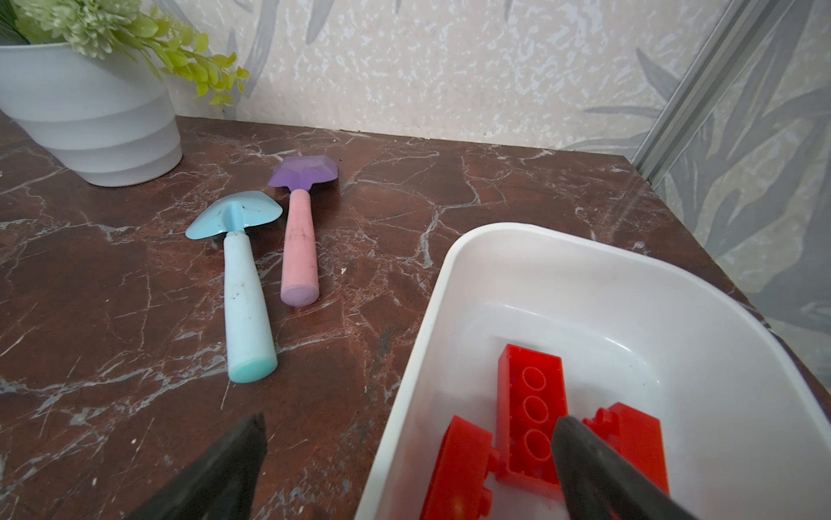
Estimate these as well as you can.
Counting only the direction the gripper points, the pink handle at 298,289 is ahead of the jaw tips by 10.9 cm.
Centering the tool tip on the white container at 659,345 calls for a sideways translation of 16.4 cm right.
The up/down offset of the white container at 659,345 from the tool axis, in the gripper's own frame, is 4.1 cm down.
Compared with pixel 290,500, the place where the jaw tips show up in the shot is higher.
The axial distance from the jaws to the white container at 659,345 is 8.1 cm.
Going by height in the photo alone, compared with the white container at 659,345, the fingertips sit lower.
